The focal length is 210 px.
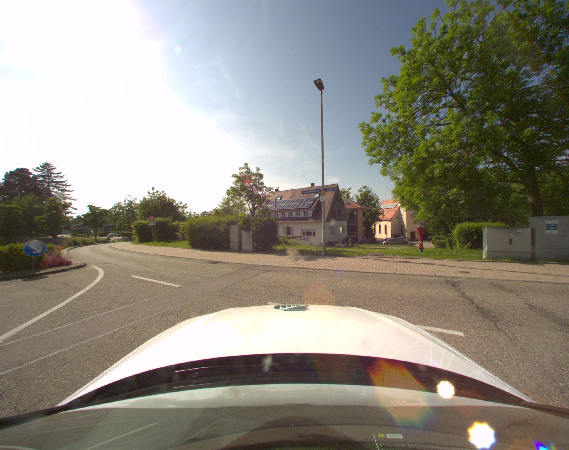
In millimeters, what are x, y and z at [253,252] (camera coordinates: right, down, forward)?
(-1919, 1546, 11549)

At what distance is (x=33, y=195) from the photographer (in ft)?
208

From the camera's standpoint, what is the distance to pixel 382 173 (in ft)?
43.7

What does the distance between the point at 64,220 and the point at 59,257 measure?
44.8 meters

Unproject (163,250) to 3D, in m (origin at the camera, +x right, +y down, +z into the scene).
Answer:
(-9.39, 1.96, 16.03)

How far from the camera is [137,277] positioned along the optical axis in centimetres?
680

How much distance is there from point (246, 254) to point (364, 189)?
246 feet

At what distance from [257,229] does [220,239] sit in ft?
11.4

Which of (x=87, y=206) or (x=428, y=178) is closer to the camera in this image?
(x=428, y=178)

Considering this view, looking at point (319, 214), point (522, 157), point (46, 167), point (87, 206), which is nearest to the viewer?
point (522, 157)

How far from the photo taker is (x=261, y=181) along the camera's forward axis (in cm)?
1240

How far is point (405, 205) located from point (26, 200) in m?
86.5

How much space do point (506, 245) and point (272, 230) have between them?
31.7 feet

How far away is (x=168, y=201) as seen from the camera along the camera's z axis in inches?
1436

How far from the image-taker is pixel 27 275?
7.79 meters

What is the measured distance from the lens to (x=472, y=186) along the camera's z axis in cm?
759

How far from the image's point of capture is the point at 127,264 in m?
9.67

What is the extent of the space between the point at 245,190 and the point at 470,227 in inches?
574

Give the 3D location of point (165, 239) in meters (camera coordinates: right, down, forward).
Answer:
(-15.01, 1.86, 26.03)

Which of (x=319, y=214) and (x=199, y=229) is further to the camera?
(x=319, y=214)

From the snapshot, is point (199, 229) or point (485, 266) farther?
point (199, 229)

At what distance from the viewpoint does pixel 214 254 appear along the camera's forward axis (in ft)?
37.9

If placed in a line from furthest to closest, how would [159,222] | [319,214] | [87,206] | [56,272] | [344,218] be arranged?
[87,206] → [344,218] → [319,214] → [159,222] → [56,272]
